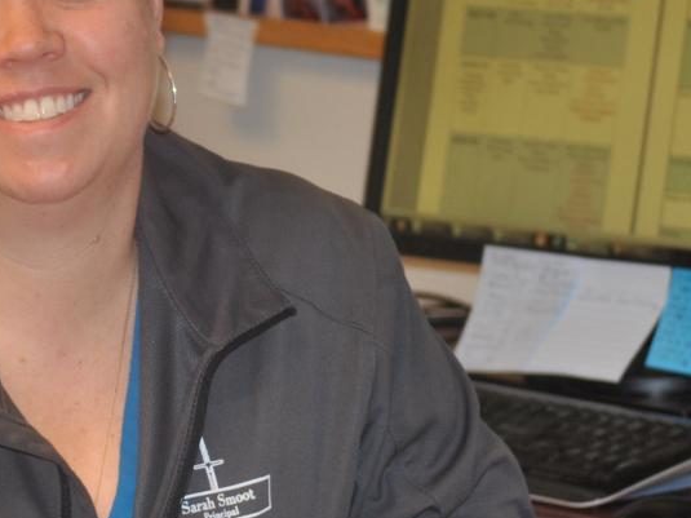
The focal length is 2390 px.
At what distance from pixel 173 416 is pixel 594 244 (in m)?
0.72

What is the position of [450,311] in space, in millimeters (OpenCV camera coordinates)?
(101, 52, 2343)

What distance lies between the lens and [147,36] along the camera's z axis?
5.08 ft

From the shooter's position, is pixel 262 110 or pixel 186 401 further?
pixel 262 110

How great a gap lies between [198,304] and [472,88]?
0.73 meters

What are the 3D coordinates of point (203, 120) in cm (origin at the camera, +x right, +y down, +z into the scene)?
(-16, -16, 277)

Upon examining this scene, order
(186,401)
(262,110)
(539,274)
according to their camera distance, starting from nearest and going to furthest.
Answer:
(186,401)
(539,274)
(262,110)

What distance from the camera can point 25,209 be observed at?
1.50 meters

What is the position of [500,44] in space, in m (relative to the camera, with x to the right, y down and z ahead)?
(0.14, -0.19, 2.18)

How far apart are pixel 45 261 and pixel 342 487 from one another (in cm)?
24

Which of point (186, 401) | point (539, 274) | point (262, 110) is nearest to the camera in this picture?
point (186, 401)

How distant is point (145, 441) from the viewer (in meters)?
1.48

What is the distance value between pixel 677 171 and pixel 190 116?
0.86 metres

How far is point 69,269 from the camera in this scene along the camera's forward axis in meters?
1.54

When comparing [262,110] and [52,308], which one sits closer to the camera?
[52,308]

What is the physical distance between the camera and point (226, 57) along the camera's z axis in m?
2.70

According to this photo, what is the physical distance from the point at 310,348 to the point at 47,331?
170mm

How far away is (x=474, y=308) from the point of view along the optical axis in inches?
85.6

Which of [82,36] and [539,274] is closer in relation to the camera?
[82,36]

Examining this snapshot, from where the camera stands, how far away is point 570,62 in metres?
2.14

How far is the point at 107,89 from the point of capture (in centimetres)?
151

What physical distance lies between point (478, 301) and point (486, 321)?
0.03 meters

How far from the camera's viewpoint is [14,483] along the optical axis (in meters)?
1.42
